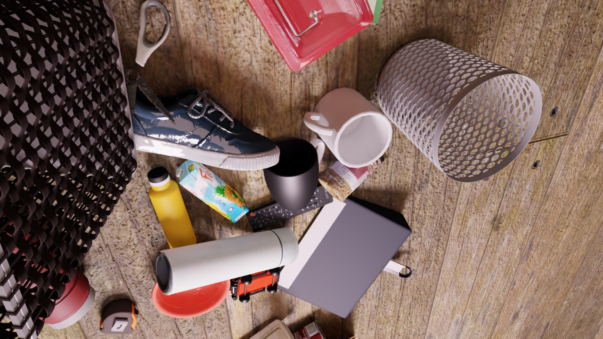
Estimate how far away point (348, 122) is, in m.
0.600
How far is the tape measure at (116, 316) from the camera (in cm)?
74.1
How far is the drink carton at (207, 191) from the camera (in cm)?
66.0
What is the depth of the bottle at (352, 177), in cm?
70.6
